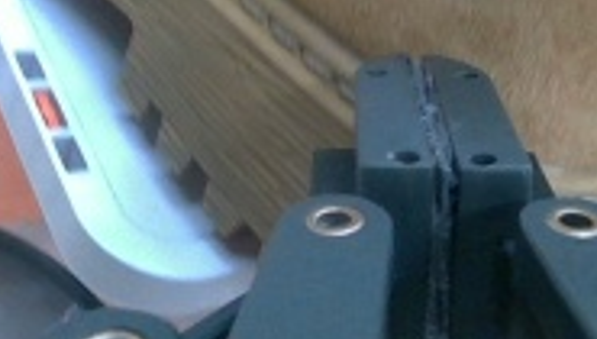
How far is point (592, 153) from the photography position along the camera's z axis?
0.146 meters

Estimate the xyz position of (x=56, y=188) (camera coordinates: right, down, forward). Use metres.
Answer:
(-0.048, 0.004, 0.145)

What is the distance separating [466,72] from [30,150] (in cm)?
9.2

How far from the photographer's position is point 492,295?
0.088 meters

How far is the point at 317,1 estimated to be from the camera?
143 millimetres

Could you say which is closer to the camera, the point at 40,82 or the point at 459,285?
the point at 459,285

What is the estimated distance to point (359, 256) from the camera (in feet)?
0.232

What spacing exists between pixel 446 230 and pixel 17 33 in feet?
0.394

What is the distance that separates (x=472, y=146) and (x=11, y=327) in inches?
9.96

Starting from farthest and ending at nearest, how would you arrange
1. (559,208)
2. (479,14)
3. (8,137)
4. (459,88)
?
(8,137)
(479,14)
(459,88)
(559,208)

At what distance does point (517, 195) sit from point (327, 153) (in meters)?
0.030

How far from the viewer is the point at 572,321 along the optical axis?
0.204 ft

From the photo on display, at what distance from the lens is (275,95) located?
5.68 inches

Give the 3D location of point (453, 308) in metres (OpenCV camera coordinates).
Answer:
(0.020, 0.018, 0.089)

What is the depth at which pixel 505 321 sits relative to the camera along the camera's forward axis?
8.6cm

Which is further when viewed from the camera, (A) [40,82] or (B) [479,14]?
(A) [40,82]

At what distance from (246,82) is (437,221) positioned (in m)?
0.070

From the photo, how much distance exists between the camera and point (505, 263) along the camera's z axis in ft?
0.278

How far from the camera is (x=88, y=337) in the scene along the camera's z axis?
0.064m

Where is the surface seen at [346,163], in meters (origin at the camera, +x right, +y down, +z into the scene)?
(0.007, -0.001, 0.099)

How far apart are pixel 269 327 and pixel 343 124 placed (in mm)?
81

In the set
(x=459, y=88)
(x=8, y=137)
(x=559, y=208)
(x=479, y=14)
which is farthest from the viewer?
(x=8, y=137)
